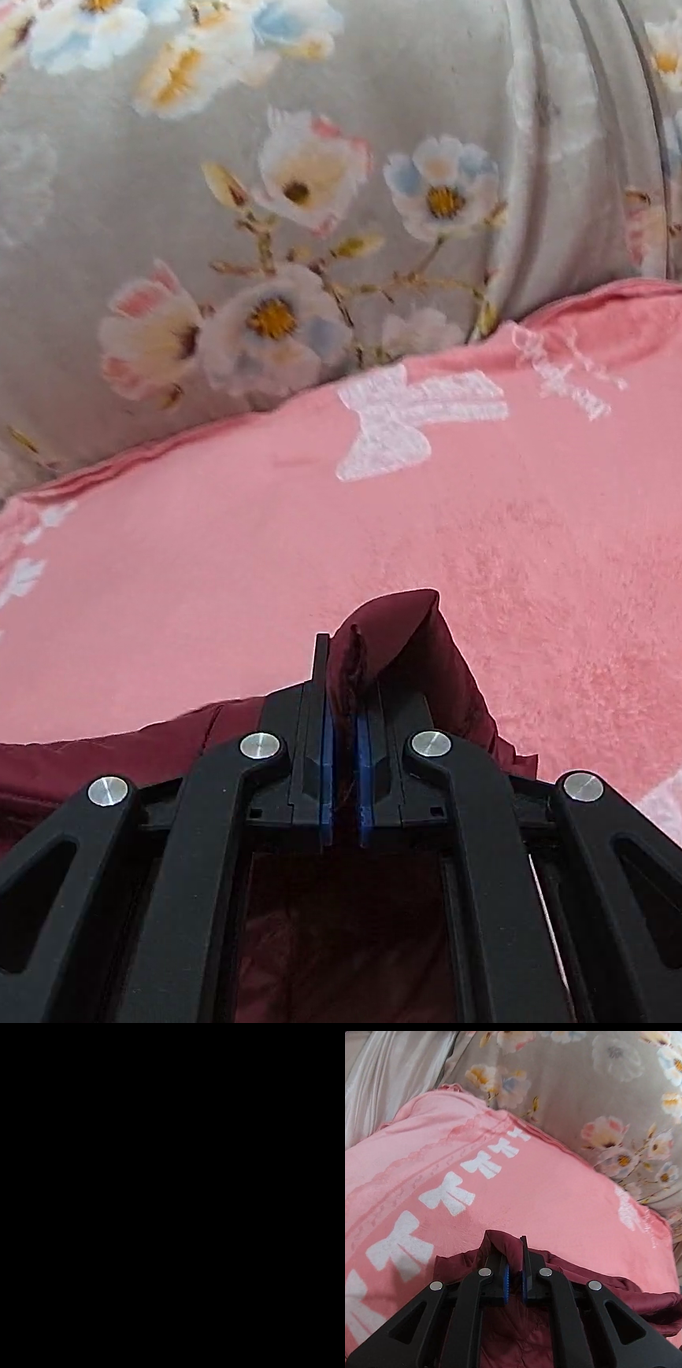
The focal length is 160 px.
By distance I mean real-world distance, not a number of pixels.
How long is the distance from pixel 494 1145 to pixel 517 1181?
0.174 meters

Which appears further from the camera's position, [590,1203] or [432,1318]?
[590,1203]

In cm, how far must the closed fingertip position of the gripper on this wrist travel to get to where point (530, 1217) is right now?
24.1

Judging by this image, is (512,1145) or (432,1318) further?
(512,1145)

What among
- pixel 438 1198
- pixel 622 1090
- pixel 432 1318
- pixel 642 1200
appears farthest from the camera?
pixel 642 1200

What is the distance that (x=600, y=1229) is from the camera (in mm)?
438

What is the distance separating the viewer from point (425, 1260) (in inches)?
8.00

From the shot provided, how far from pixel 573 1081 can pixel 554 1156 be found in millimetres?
330

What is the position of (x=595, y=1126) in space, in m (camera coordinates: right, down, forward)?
(0.335, -0.300, 0.543)

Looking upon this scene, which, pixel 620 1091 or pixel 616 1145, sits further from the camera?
pixel 616 1145

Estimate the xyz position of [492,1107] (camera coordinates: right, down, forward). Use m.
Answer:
(-0.099, -0.425, 0.650)

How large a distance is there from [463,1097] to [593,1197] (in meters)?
0.651

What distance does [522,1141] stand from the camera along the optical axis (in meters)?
0.614

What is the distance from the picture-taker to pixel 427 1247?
21.9 cm

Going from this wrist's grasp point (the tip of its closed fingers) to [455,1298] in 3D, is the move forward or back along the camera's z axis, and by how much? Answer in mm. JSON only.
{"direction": "back", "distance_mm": 70}

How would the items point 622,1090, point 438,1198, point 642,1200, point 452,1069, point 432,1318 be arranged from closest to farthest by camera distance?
point 432,1318 → point 438,1198 → point 622,1090 → point 452,1069 → point 642,1200

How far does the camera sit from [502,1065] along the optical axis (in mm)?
488

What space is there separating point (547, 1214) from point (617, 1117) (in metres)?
0.496

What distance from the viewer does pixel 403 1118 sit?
1.336 feet

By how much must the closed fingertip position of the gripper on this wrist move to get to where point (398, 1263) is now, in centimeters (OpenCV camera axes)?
(-17.3, 6.0, 4.7)

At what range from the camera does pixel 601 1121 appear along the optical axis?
513 millimetres

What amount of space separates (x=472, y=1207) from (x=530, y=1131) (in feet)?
1.640

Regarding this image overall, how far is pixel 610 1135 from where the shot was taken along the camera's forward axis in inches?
21.38

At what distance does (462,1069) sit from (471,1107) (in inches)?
9.18

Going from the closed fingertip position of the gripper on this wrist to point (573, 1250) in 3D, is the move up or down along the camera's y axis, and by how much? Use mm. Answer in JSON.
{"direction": "down", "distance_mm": 84}

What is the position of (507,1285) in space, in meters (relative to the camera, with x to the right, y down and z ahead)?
(-0.003, 0.042, 0.070)

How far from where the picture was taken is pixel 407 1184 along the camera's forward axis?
28.0cm
